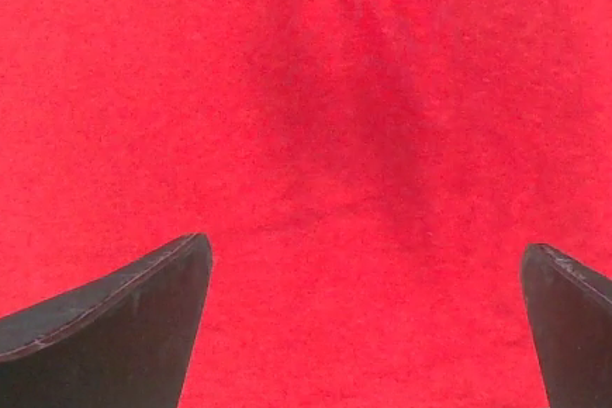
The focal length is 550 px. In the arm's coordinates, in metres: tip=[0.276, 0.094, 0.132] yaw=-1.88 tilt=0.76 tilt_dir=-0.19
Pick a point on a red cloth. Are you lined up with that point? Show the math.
Red cloth: pixel (387, 68)
Spot straight below the gripper: (394, 194)
Gap right in the image: about -0.003 m
Gap up in the image: about 0.060 m
Image right, in the arm's axes = (cos(yaw), sin(yaw)) = (cos(-1.88), sin(-1.88)) = (-0.304, -0.953)
Image up, in the arm's axes = (-sin(yaw), cos(yaw)) = (0.953, -0.304)
Move = gap right * image right + gap up * image up = -0.003 * (-0.304, -0.953) + 0.060 * (0.953, -0.304) = (0.058, -0.015) m
New position = tip + move = (0.276, 0.094) + (0.058, -0.015) = (0.334, 0.079) m
Distance to move = sqrt(0.058^2 + (-0.015)^2) = 0.060 m
Lined up (within 0.02 m)? 0.060 >= 0.02, so no
